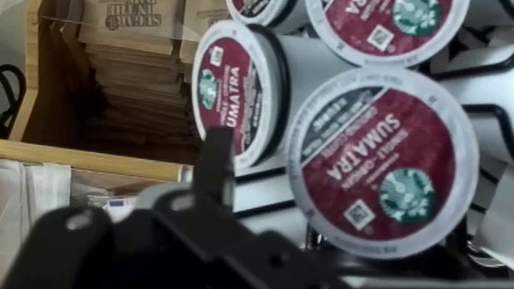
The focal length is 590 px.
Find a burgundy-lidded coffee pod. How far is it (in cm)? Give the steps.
Pixel: (380, 137)
Opposite edges: (382, 67), (382, 258)
Apparent span = 258 - 67 = 191 px
Actual span ≈ 5.1 cm
Depth = focal length * actual span / apparent span = 590 * 5.1 / 191 = 15.8 cm
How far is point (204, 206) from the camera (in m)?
0.115
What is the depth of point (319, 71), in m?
0.177
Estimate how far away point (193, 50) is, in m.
0.389
